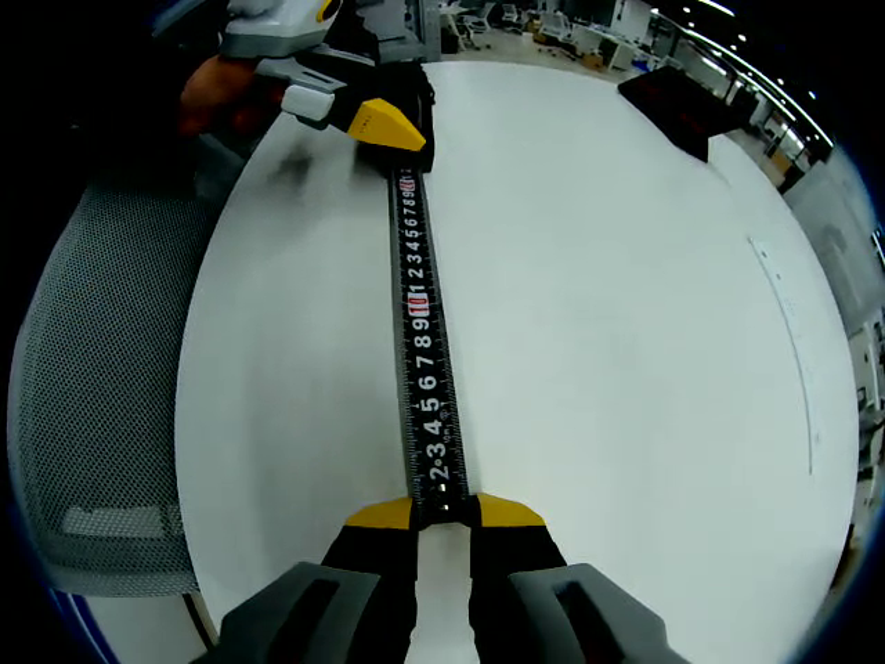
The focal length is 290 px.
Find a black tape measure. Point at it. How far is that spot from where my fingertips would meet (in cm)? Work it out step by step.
Where the fingertips would meet: at (456, 485), depth ≈ 12.5 cm
Black tape measure: at (429, 404), depth ≈ 12.2 cm
Ahead = object depth - fingertip depth = 12.2 - 12.5 = -0.3 cm
Right of the fingertips ≈ -1.2 cm
Down from the fingertips ≈ -4.0 cm
Total distance = √(ahead² + right² + down²) = √((-0.3)² + (-1.2)² + (-4.0)²) = 4.2 cm
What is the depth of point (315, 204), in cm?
18.8
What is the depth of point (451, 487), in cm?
10.8
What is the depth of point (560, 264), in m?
0.17
